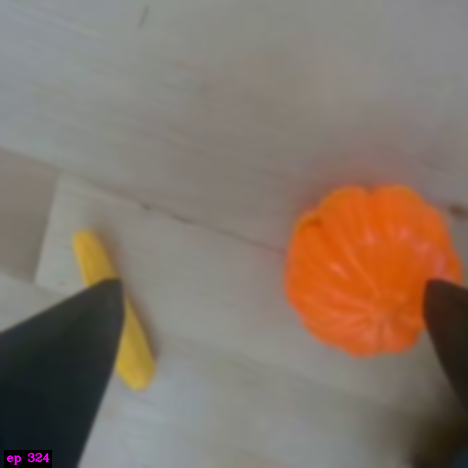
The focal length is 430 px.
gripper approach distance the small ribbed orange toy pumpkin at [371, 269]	1.1 cm
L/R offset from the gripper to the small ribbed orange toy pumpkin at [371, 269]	Right: 2.4 cm
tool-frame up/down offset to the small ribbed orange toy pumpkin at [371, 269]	Up: 0.4 cm
